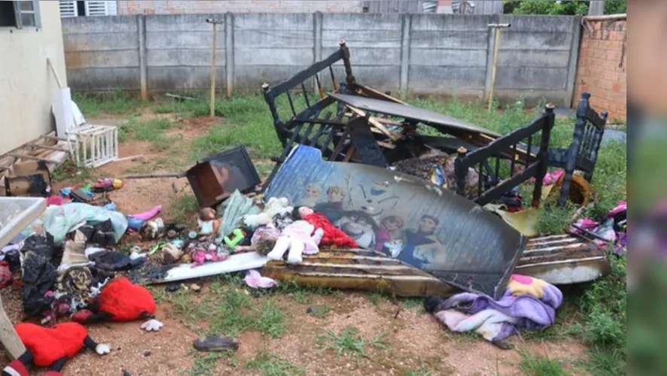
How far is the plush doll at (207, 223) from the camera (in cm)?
479.7
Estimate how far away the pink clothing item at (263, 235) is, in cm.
429.3
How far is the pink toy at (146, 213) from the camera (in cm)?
518.9
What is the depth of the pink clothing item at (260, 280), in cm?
392.4
